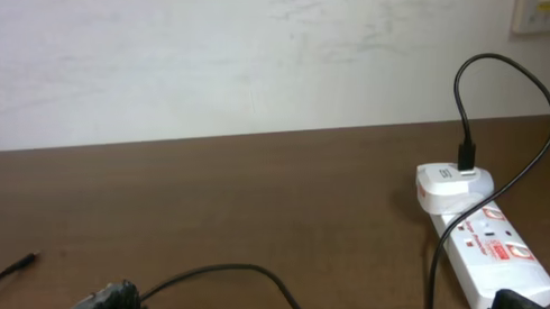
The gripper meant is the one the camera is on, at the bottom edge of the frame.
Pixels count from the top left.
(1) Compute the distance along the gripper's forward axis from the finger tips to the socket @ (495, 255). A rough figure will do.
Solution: 7 inches.
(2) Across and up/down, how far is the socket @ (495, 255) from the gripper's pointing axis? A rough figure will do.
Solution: 6 inches right, 5 inches down.
